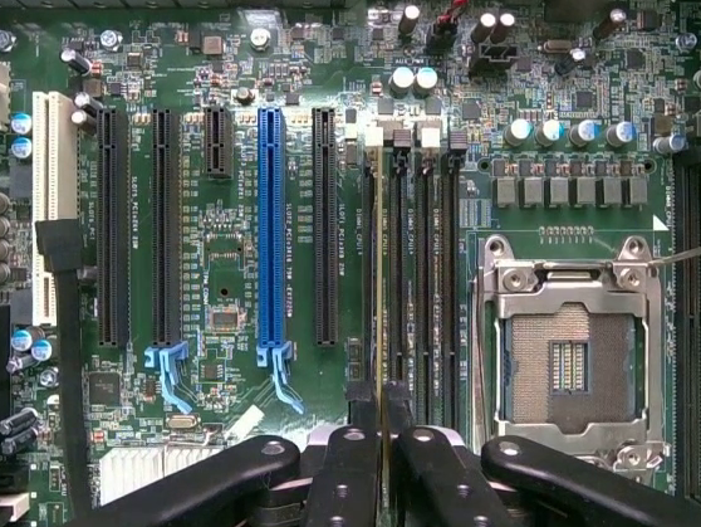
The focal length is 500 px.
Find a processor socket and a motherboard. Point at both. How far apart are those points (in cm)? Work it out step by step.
Processor socket: pixel (569, 333), depth: about 19.2 cm
Motherboard: pixel (323, 201), depth: about 19.0 cm
Difference in the image plane: about 10.9 cm
Depth difference = 19.2 - 19.0 = 0.2 cm
Total distance = sqrt(difference in the image plane^2 + depth difference^2) = sqrt(10.9^2 + 0.2^2) = 10.9 cm
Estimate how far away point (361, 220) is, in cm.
19.4
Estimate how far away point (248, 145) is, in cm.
19.4
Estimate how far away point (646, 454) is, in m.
0.190
